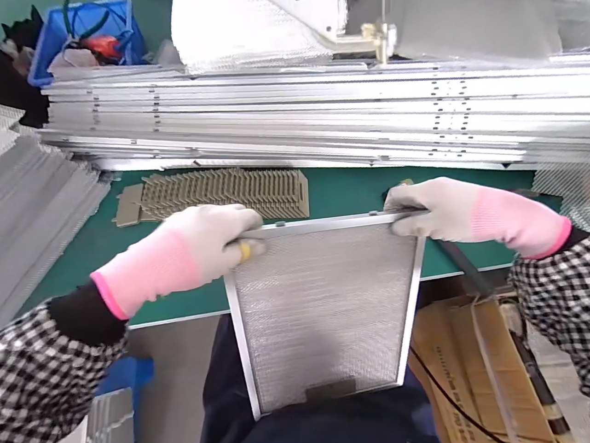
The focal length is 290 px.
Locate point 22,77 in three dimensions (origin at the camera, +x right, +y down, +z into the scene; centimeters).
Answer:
(-59.0, -31.1, 62.6)

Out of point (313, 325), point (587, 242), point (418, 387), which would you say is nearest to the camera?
point (587, 242)

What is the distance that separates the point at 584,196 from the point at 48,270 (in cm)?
96.2

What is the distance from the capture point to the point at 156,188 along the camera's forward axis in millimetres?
543

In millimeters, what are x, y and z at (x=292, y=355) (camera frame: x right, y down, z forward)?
(-3, 205, 442)

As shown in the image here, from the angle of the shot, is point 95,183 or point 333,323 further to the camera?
point 95,183

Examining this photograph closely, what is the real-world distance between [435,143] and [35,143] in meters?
0.655

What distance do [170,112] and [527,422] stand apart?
0.858 m

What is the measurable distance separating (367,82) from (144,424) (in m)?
1.347

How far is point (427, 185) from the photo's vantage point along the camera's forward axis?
31.9cm

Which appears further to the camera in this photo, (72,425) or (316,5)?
(316,5)

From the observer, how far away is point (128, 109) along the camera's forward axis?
0.536m

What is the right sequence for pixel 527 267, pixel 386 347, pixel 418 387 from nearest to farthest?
1. pixel 527 267
2. pixel 386 347
3. pixel 418 387

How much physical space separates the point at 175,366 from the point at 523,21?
1451mm

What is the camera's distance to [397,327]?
1.487 ft

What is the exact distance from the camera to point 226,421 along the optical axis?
0.482 meters

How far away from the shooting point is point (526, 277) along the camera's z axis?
0.924 ft

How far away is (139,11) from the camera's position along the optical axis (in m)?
0.926

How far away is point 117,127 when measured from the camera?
0.529 m

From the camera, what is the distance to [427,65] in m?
0.528

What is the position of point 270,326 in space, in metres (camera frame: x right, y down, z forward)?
(-0.034, 0.143, 0.394)

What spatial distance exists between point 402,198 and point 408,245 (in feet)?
0.243

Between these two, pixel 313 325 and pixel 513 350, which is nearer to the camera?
pixel 313 325
